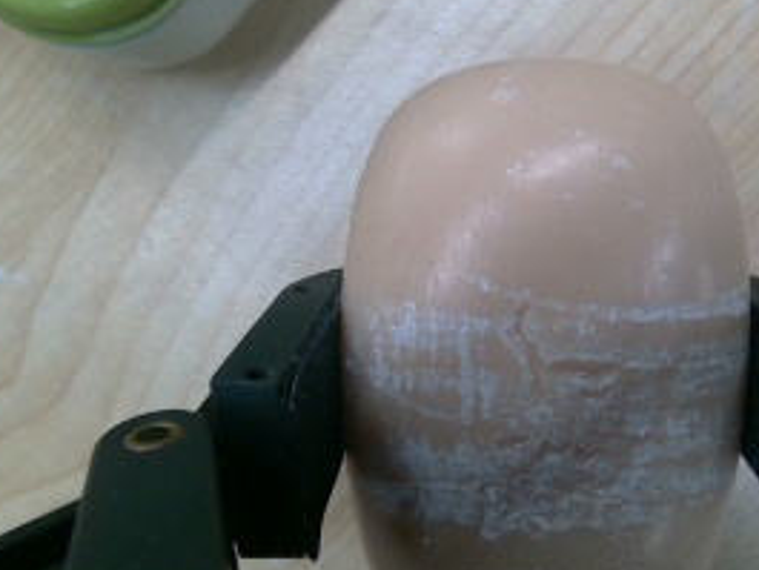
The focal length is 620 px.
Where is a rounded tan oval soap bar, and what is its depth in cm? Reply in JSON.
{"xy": [545, 307], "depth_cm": 6.6}
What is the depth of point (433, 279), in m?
0.067
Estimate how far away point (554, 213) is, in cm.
6.5
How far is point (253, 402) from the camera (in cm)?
6.4
